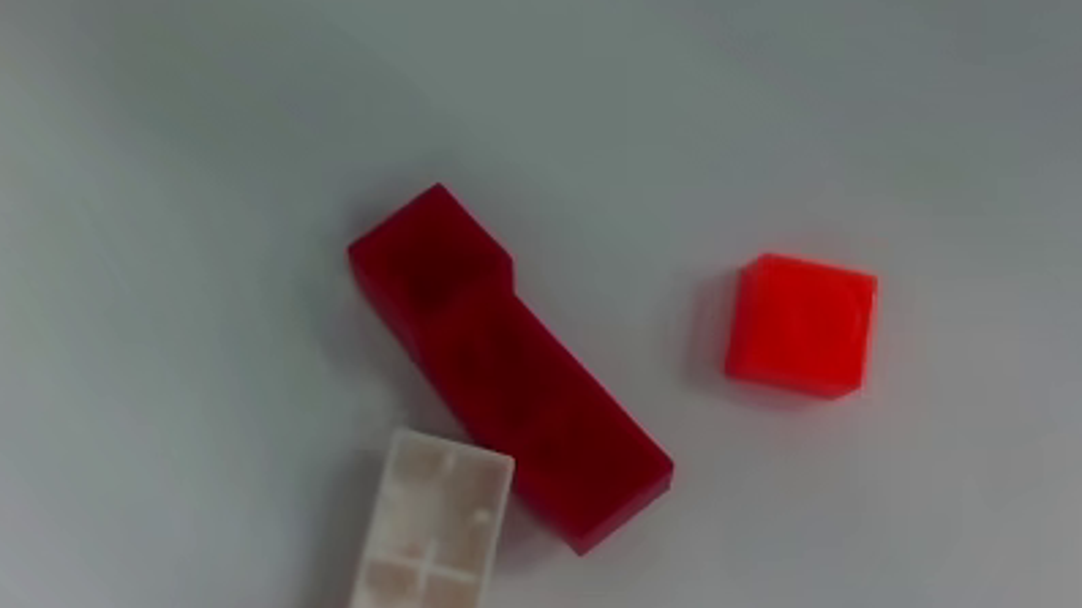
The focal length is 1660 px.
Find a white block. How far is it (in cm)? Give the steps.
Pixel: (429, 560)
Opposite edges: (363, 551), (487, 583)
Span in pixels = √((487 − 363)² + (583 − 551)²) = 128 px
Actual span ≈ 1.6 cm
Depth = focal length × actual span ÷ span in pixels = 1660 × 1.6 ÷ 128 = 20.8 cm
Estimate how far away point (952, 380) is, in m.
0.225
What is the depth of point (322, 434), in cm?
21.8
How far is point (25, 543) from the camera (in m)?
0.213
